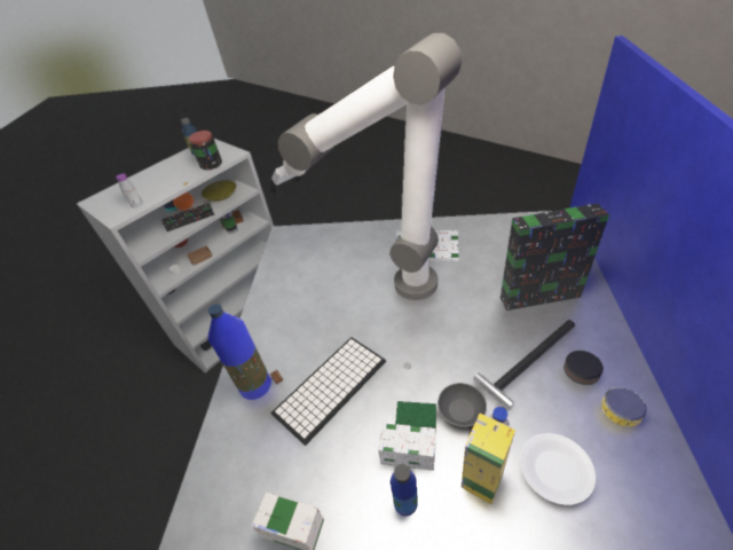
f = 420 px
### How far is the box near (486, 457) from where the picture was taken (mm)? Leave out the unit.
754

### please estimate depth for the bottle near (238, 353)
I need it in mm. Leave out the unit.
989

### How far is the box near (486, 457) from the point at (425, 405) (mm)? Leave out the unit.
276

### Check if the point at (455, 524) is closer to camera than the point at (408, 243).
yes

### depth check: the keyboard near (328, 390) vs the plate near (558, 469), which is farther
keyboard

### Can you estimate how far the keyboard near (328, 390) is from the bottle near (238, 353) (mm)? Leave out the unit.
252

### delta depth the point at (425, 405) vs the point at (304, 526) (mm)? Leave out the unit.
204

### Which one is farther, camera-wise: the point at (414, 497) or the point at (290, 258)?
point at (290, 258)

